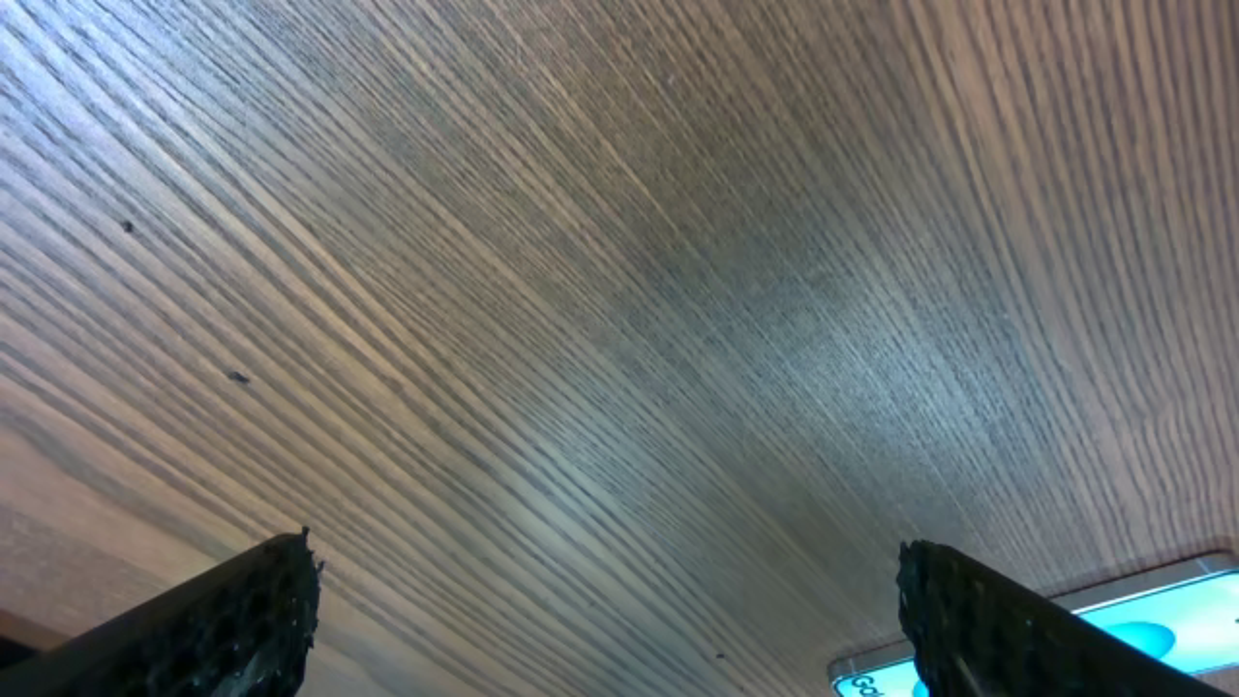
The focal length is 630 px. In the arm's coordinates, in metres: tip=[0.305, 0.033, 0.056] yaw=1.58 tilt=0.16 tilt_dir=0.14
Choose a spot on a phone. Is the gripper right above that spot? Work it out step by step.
Phone: at (1168, 608)
Spot straight below the gripper: (612, 324)
Offset right in the picture ~ 0.197 m
Offset up in the picture ~ -0.118 m
Picture right, in the arm's axes = (cos(yaw), sin(yaw)) = (cos(1.58), sin(1.58)) = (-0.009, 1.000)
Picture up, in the arm's axes = (-sin(yaw), cos(yaw)) = (-1.000, -0.009)
Move = offset right * picture right + offset up * picture up = 0.197 * (-0.009, 1.000) + (-0.118) * (-1.000, -0.009) = (0.116, 0.198) m
Goal = tip + move = (0.305, 0.033) + (0.116, 0.198) = (0.421, 0.231) m
Distance to move = sqrt(0.116**2 + 0.198**2) = 0.229 m
Lined up (within 0.02 m)? 0.229 >= 0.02, so no
